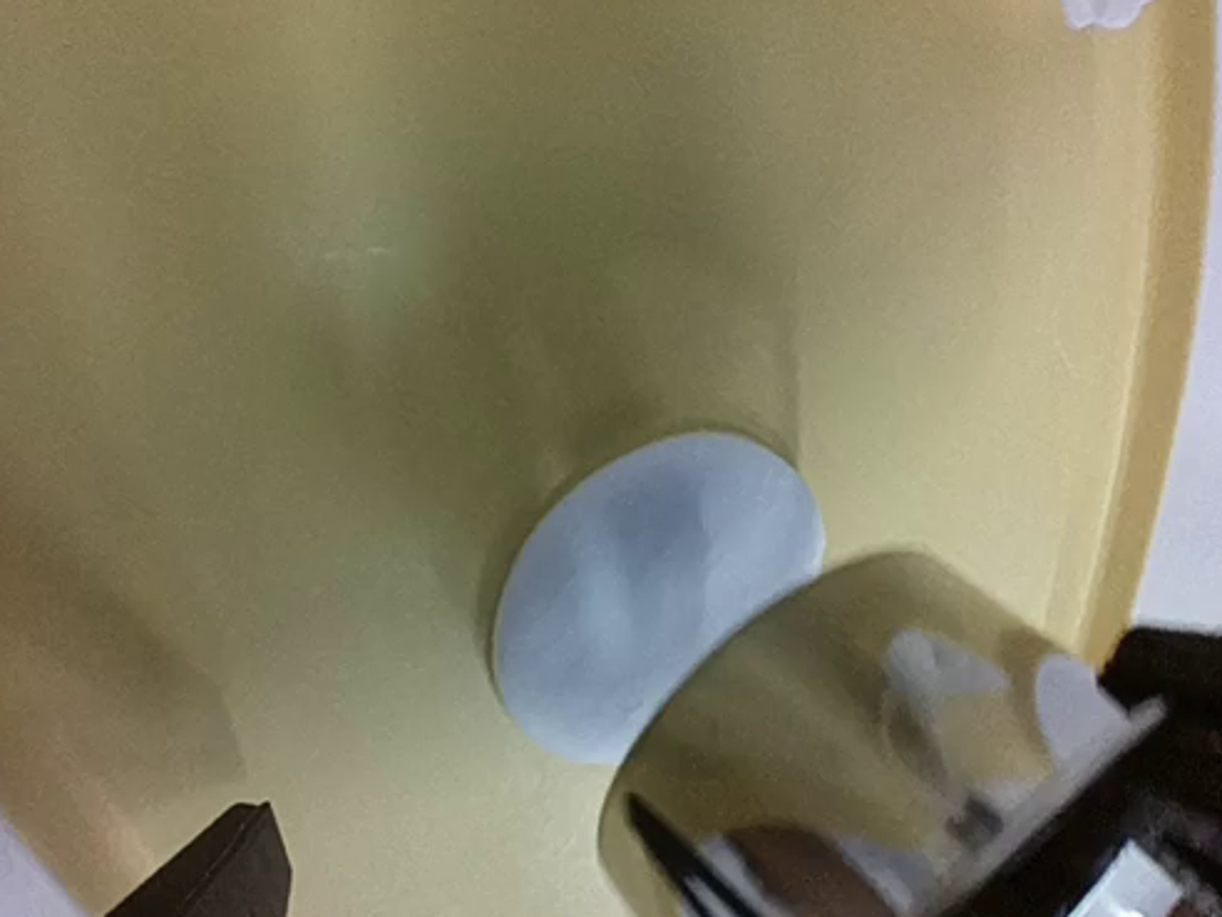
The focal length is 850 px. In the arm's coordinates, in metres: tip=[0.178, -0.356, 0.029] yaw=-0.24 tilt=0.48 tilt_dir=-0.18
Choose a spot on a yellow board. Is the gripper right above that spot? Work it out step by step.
Yellow board: pixel (286, 200)
Where the gripper would land: (585, 848)
Error right in the image: about -0.018 m
Error up in the image: about 0.074 m
Image right, in the arm's axes = (cos(yaw), sin(yaw)) = (cos(-0.24), sin(-0.24)) = (0.971, -0.238)
Image up, in the arm's axes = (-sin(yaw), cos(yaw)) = (0.238, 0.971)
Move = error right * image right + error up * image up = -0.018 * (0.971, -0.238) + 0.074 * (0.238, 0.971) = (0.000, 0.076) m
Goal = tip + move = (0.178, -0.356) + (0.000, 0.076) = (0.178, -0.280) m
Length of the move = sqrt(0.000^2 + 0.076^2) = 0.076 m
Lined up (within 0.02 m)? 0.076 >= 0.02, so no
